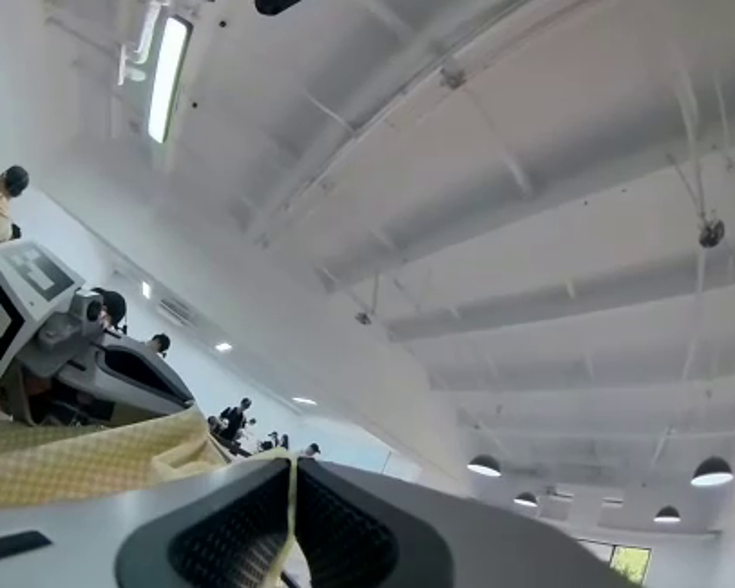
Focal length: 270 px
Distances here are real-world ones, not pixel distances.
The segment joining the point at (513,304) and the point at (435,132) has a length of 7.5 ft.
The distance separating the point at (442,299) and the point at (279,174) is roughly 8.4 ft.
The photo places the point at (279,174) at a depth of 8.7 ft.
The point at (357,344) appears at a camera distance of 15.0 ft.
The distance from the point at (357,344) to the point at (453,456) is 12.2 ft.
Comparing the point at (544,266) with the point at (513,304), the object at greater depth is the point at (513,304).
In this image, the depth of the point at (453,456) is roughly 18.5 ft.
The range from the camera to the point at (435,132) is 7.3 ft.
